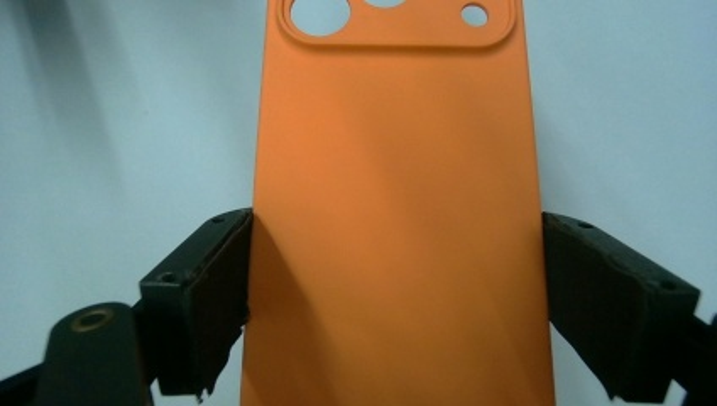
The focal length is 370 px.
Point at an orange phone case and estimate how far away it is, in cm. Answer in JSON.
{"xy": [399, 303], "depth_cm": 7.7}
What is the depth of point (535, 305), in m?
0.078
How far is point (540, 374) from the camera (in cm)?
7.6
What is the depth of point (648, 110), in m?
0.184
